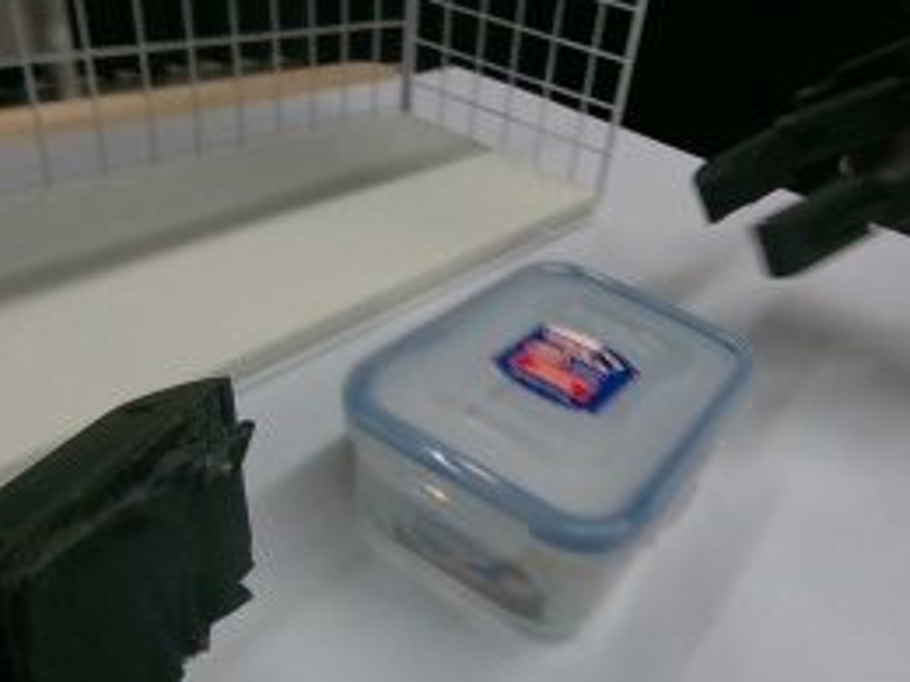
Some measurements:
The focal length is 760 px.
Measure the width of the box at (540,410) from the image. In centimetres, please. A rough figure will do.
9 cm
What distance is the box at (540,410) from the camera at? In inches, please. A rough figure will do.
8 in
